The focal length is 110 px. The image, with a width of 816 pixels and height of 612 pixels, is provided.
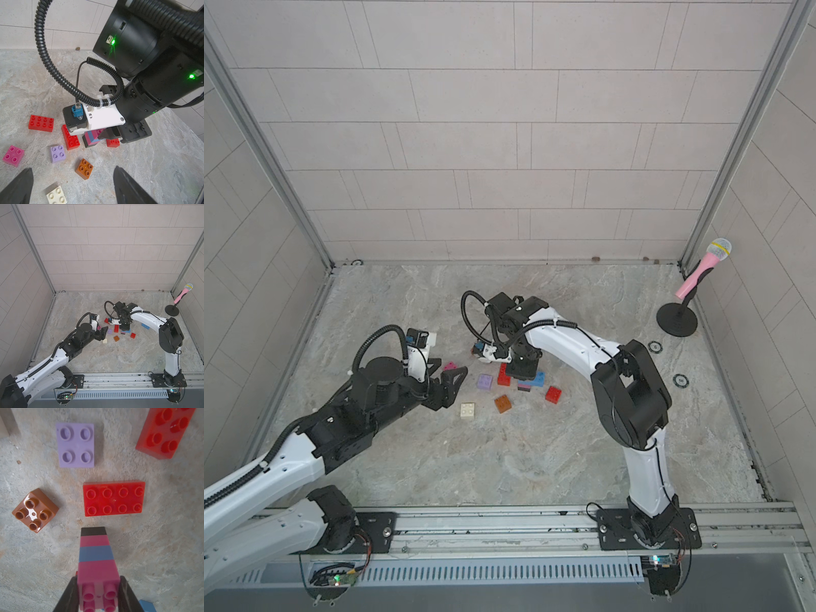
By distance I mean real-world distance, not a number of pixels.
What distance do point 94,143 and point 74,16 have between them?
523 mm

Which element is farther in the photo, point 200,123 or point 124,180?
point 200,123

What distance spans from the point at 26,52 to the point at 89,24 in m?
0.346

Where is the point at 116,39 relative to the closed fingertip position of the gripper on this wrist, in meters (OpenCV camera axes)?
(0.036, -0.114, 0.036)

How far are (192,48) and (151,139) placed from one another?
1.258ft

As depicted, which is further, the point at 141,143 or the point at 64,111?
the point at 141,143

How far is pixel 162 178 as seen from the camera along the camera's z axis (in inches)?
14.94

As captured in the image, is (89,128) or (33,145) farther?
(33,145)

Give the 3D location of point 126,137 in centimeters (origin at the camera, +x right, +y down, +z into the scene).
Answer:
(3.6, 5.4, 19.7)

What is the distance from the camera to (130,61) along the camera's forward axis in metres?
0.137

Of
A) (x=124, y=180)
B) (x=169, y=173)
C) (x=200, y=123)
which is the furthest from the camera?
(x=200, y=123)

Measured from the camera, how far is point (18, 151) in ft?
0.672

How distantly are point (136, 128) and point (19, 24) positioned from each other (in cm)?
51.0

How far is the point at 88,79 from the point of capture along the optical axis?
48.9cm

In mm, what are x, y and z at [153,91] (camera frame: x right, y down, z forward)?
(60, -12, 163)

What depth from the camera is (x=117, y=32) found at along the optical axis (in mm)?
124

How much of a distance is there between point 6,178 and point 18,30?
47.2cm

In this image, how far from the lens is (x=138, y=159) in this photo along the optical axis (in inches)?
14.77

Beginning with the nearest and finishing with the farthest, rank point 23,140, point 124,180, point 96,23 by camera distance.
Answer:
point 124,180
point 23,140
point 96,23

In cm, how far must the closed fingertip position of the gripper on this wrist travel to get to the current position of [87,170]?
19.1

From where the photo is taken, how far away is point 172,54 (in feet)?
0.454

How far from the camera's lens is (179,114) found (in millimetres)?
718

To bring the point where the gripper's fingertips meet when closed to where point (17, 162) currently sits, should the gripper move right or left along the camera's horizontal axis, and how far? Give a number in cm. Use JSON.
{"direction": "left", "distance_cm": 14.6}

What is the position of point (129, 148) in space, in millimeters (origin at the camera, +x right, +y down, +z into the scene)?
(81, 136, 384)

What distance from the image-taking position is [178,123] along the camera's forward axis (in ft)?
1.977

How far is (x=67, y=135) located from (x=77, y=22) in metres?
0.507

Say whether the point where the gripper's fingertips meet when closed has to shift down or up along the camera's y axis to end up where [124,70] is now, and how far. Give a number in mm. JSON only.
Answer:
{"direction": "up", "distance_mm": 88}
